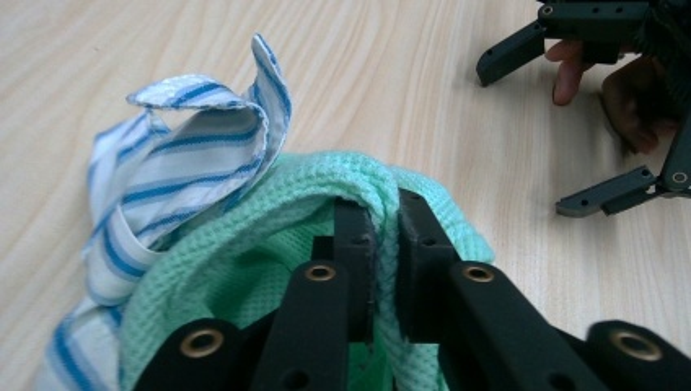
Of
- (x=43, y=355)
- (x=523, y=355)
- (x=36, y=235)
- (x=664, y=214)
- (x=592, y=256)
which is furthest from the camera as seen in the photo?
(x=664, y=214)

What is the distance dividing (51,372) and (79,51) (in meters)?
0.161

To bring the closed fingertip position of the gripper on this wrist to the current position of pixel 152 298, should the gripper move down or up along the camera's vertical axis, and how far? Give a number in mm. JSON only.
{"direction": "down", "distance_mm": 18}

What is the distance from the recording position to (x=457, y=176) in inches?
7.52

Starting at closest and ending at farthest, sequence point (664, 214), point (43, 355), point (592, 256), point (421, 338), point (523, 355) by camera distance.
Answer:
point (523, 355) → point (421, 338) → point (43, 355) → point (592, 256) → point (664, 214)

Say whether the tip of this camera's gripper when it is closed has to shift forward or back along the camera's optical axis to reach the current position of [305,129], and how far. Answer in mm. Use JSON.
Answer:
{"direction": "forward", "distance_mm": 73}

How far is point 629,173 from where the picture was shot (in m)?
0.161

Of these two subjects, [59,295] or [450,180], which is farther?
[450,180]

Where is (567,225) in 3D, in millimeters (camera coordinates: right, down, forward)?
(120, 16, 190)

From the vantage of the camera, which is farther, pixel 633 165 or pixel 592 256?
pixel 633 165

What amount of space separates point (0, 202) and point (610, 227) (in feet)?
0.955

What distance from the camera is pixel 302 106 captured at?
19.4 cm

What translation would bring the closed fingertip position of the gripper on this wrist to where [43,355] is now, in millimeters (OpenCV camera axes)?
(-110, 46, 4)

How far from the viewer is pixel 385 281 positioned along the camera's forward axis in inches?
3.52

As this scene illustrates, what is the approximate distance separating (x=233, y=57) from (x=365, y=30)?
90 millimetres

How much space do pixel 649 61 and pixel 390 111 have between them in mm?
165

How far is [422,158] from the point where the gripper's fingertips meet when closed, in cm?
8.9

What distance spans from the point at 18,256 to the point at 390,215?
14.3cm

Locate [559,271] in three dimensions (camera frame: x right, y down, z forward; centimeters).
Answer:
(10.7, 3.8, 17.5)

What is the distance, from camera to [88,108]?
169 mm

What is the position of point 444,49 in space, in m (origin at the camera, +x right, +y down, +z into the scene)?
(0.067, -0.100, 0.241)

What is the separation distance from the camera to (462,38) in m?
0.250

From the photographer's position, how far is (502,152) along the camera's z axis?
8.12 inches

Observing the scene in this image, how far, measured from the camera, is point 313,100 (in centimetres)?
19.8

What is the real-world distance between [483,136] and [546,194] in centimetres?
4.8

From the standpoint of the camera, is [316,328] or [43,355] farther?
[43,355]

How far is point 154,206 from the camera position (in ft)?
0.318
